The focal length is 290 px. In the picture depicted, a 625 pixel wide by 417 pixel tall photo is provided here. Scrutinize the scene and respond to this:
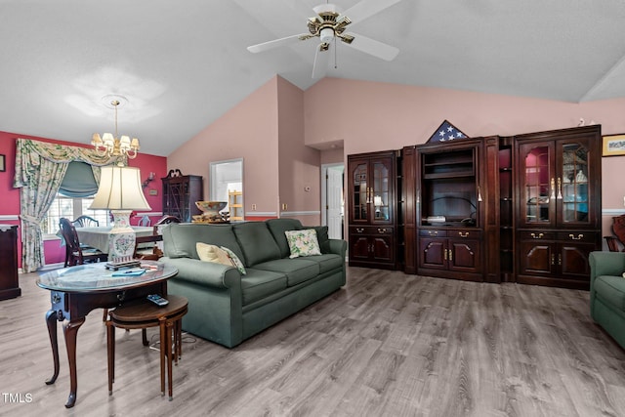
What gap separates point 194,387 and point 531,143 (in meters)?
4.83

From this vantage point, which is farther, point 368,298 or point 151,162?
point 151,162

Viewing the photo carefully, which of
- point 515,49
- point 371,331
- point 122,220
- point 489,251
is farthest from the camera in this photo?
point 489,251

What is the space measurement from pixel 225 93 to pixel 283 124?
4.14 ft

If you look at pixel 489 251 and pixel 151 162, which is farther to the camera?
pixel 151 162

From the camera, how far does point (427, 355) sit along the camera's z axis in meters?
2.22

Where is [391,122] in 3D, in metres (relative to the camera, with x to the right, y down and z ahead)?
(1.44, -1.57, 5.36)

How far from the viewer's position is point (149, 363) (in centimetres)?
214

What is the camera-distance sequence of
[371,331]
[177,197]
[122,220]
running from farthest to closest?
[177,197], [371,331], [122,220]

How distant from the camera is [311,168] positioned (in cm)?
650

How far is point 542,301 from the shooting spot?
341 centimetres

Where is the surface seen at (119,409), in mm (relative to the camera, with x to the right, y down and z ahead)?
(-1079, 1125, 1643)

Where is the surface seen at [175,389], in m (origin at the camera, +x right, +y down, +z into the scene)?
(-0.85, 1.13, 1.83)

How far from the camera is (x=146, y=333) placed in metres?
2.65

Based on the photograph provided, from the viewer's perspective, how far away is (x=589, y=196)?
12.3ft

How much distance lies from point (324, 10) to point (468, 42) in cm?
188

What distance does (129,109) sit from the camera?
17.1ft

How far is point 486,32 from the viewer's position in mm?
3033

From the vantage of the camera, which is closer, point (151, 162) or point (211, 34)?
point (211, 34)

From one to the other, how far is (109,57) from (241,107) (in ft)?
8.00

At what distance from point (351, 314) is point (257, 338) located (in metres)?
1.02

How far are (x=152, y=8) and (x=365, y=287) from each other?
173 inches

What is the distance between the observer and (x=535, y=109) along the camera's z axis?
4.27 meters
